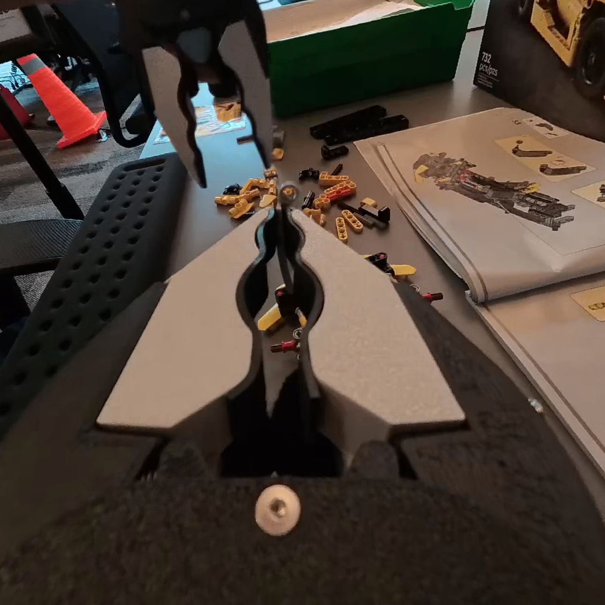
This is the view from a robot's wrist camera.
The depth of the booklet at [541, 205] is 31 centimeters.
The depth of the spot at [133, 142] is 127 centimeters.
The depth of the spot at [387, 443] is 7 centimeters.
